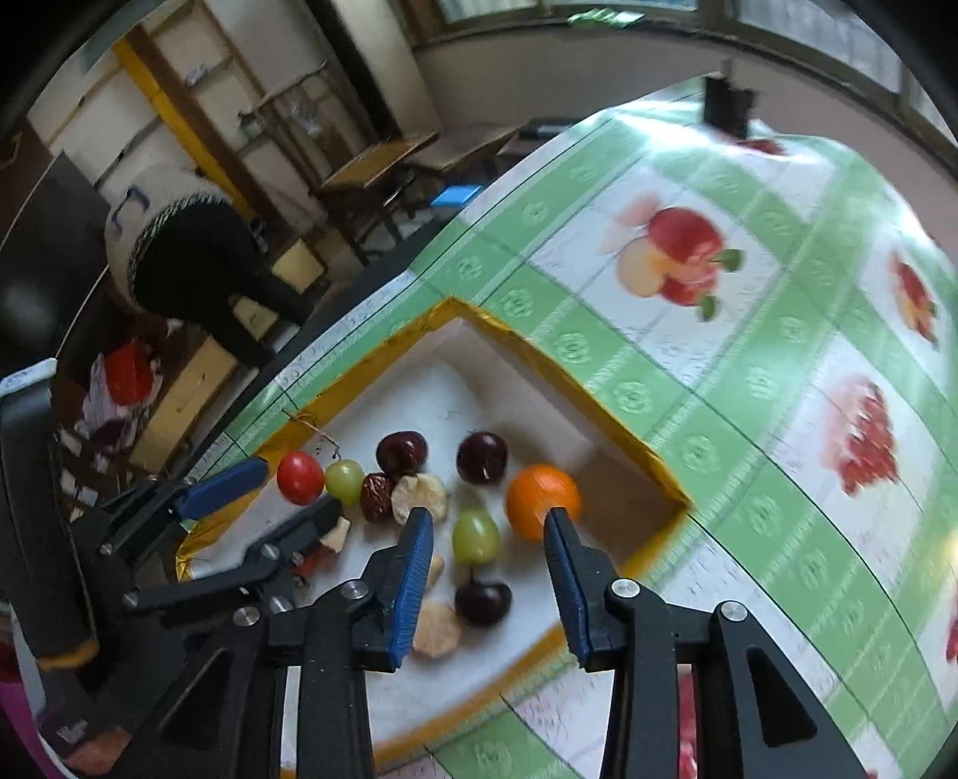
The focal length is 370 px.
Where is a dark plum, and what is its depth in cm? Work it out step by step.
Pixel: (482, 456)
Edges: (482, 431), (482, 486)
Apparent size = 486 - 431 = 55 px
Actual size ~ 2.9 cm
Depth = focal length * actual size / apparent size = 370 * 2.9 / 55 = 19.5 cm
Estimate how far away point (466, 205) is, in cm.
28.5
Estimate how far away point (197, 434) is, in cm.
147.1
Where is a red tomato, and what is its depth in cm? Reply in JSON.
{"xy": [300, 477], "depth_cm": 18.0}
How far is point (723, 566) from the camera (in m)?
0.151
